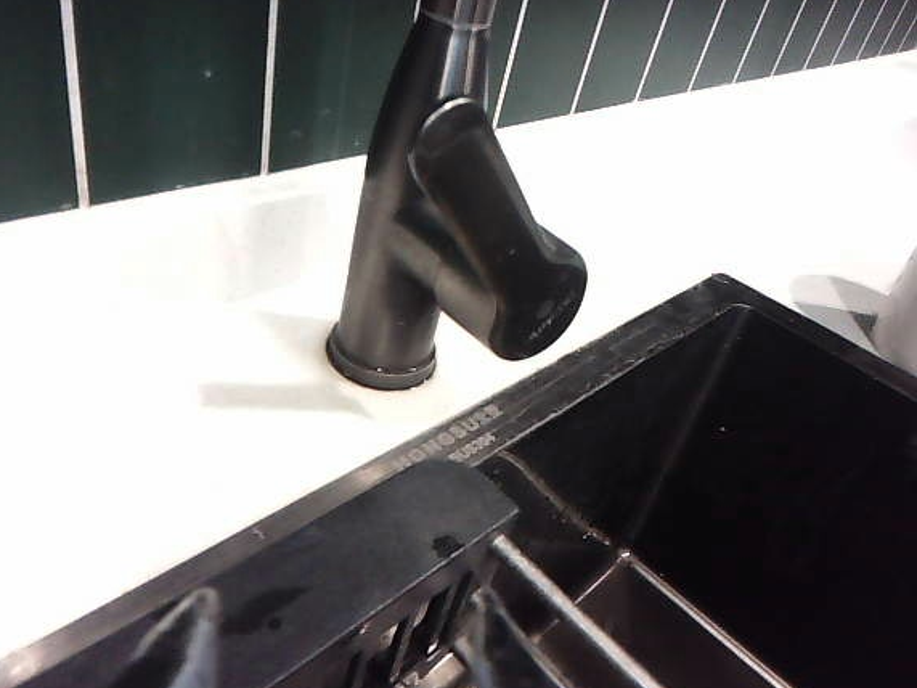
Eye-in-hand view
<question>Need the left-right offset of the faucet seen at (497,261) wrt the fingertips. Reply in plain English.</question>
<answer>About 3.1 centimeters to the right, I think.</answer>
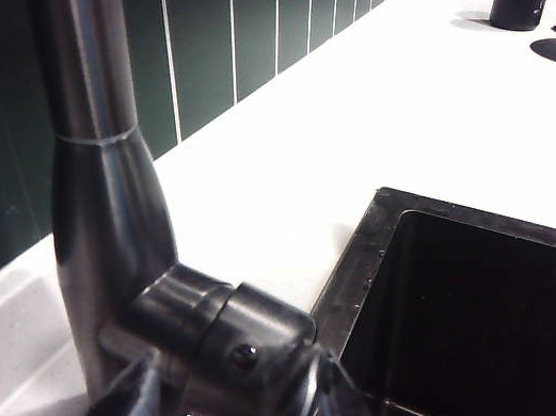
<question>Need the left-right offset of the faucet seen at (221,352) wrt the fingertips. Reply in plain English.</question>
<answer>About 1.1 centimeters to the left, I think.</answer>
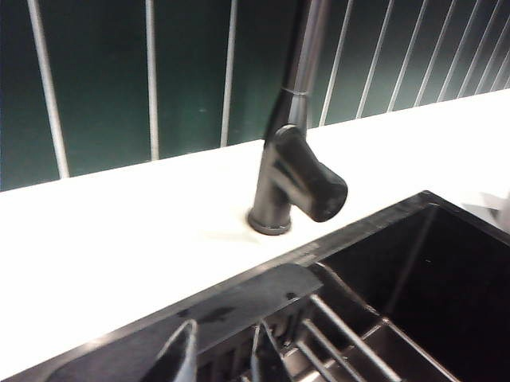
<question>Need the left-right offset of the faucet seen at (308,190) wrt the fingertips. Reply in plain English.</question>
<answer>About 4.4 centimeters to the right, I think.</answer>
